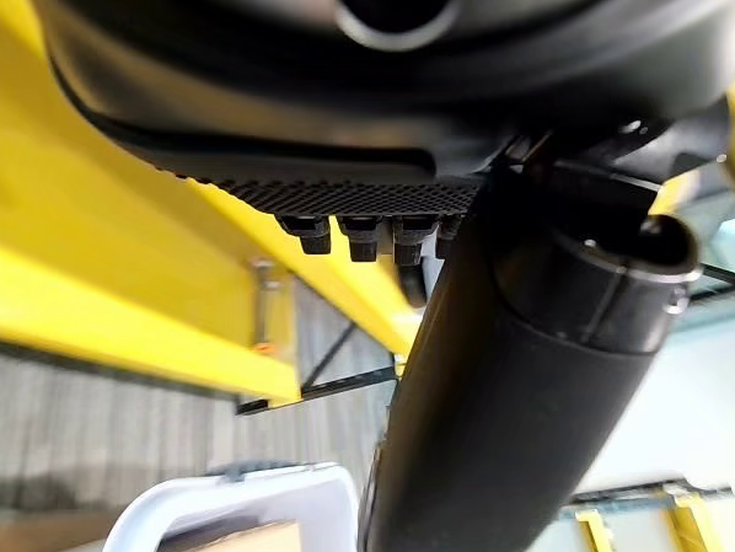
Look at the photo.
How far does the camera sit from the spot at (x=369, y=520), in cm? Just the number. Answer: 8.5
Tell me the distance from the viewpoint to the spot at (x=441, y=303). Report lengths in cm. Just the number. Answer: 6.3
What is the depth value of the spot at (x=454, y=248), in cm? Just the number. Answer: 6.2
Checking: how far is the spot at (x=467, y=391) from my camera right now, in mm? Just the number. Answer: 58
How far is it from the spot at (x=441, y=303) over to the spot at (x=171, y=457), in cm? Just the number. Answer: 94.8
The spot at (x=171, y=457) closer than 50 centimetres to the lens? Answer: no
